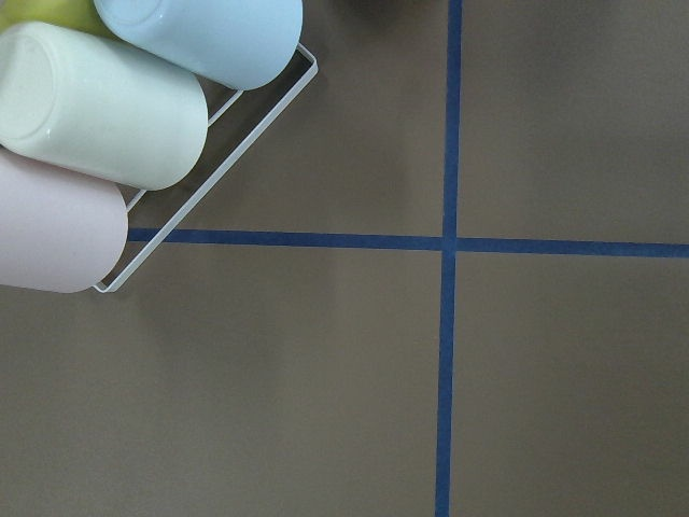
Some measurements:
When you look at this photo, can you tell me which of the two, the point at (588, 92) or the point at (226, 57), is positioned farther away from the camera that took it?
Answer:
point at (588, 92)
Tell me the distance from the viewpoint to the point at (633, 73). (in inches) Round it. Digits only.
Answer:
14
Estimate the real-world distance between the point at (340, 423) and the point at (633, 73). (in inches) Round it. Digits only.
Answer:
13
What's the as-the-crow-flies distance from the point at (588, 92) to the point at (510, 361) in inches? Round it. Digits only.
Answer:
8
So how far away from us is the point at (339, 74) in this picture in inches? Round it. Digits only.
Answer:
14
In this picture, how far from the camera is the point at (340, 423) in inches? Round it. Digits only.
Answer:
14
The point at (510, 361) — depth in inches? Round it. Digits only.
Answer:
14
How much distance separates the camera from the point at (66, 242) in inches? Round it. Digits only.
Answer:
10
